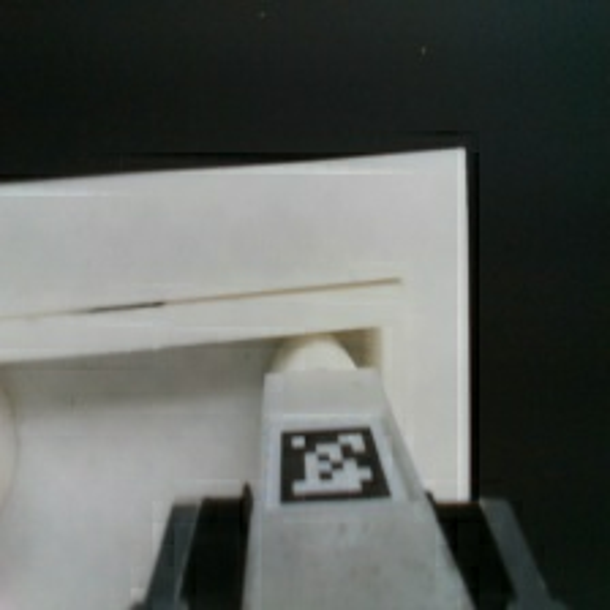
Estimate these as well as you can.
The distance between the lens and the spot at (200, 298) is 12.1 cm.
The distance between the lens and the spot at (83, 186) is 11.6 cm.
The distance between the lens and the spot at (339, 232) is 12.4 cm.
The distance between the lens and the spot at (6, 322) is 11.6 cm.
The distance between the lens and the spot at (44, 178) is 14.1 cm.
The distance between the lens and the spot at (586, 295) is 16.3 cm.
